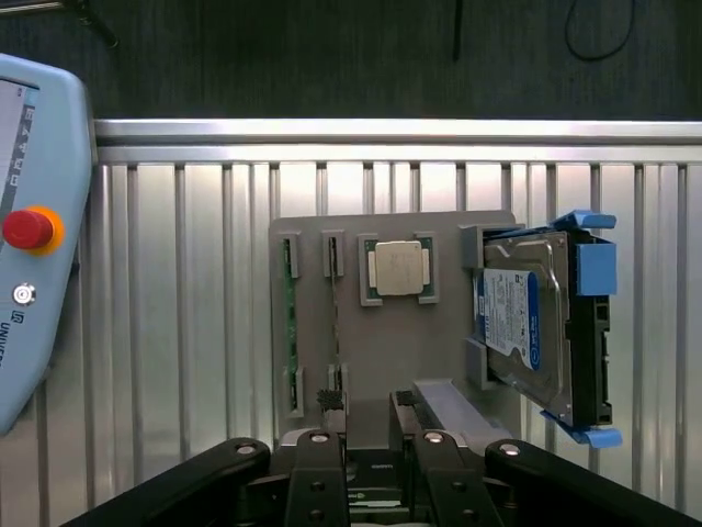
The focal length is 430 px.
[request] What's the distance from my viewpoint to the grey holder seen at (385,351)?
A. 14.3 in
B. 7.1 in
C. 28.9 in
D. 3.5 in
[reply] A
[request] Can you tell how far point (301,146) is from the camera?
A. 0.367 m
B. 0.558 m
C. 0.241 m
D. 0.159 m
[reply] A
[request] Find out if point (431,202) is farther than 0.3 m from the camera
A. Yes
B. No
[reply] A
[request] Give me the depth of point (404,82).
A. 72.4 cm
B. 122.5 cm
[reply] B
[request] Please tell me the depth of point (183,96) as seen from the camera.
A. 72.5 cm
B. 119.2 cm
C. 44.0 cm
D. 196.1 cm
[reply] B
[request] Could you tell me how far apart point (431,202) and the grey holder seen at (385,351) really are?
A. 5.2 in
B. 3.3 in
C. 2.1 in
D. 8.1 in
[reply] A
